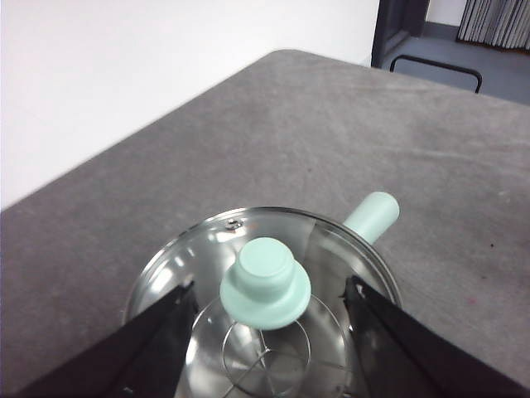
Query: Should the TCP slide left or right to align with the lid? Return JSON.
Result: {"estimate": "left"}
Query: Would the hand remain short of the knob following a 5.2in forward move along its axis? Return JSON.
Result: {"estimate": false}
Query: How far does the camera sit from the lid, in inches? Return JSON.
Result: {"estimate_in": 7.8}
